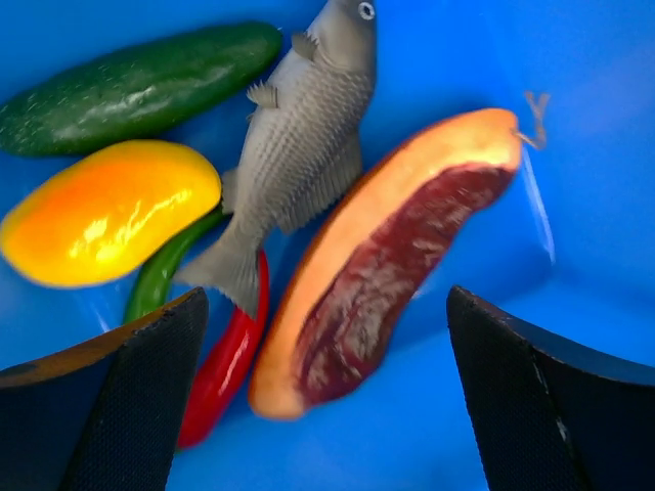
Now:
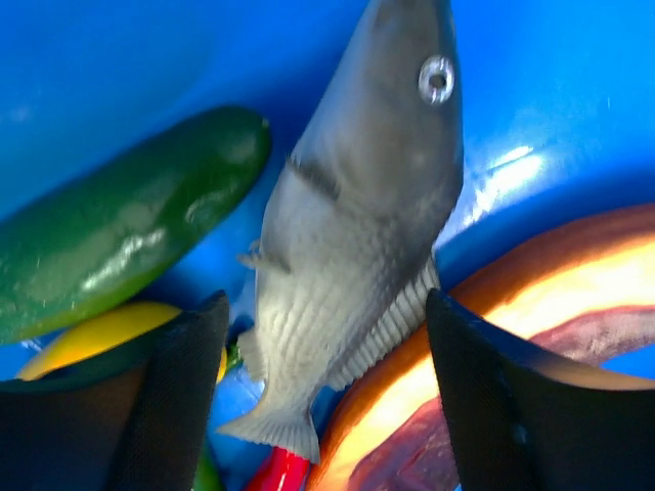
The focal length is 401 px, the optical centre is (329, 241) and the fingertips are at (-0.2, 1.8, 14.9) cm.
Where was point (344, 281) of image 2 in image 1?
[309, 117]
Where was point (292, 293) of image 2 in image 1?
[274, 125]
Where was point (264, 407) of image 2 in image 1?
[227, 237]
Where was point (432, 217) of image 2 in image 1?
[363, 86]
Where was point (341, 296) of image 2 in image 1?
[305, 129]
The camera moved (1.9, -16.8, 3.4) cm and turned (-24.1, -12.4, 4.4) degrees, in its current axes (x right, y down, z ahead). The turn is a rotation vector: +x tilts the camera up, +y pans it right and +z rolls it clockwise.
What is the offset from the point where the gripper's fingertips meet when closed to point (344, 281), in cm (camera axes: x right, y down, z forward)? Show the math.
In image 1: (309, 117)
Lens distortion: small
Without the rotation = (309, 117) rotated by (24.1, 12.4, -4.4) degrees = (384, -116)
Shift in y = -116 - 281 = -397 px
Pixels from centre = -116 - 241 = -357 px
Depth = (focal length * move down - pixels from centre * move ahead) / shift = (401 * (-16.8) - (-357) * 3.4) / (-397) = (-6736.8 - (-1213.8)) / (-397) = -5523 / (-397) = 13.9 cm
Right of the camera = (x - centre x) * depth / focal length = (344 - 329) * 13.9 / 401 = 0.5 cm
Down from the camera = (y - centre y) * depth / focal length = (281 - 241) * 13.9 / 401 = 1.4 cm
From the fingertips = (right, down, depth) - fingertips = (0.5, 1.4, 13.9) - (-0.2, 1.8, 14.9) = (0.7, -0.4, -1.0) cm
Between the fingers? maybe
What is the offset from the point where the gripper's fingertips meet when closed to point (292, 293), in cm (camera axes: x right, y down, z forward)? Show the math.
In image 1: (274, 125)
Lens distortion: small
Without the rotation = (274, 125) rotated by (24.1, 12.4, -4.4) degrees = (341, -93)
Shift in y = -93 - 293 = -386 px
Pixels from centre = -93 - 241 = -334 px
Depth = (focal length * move down - pixels from centre * move ahead) / shift = (401 * (-16.8) - (-334) * 3.4) / (-386) = (-6736.8 - (-1135.6)) / (-386) = -5601.2 / (-386) = 14.5 cm
Right of the camera = (x - centre x) * depth / focal length = (292 - 329) * 14.5 / 401 = -1.3 cm
Down from the camera = (y - centre y) * depth / focal length = (293 - 241) * 14.5 / 401 = 1.9 cm
From the fingertips = (right, down, depth) - fingertips = (-1.3, 1.9, 14.5) - (-0.2, 1.8, 14.9) = (-1.1, 0.1, -0.4) cm
Between the fingers? yes
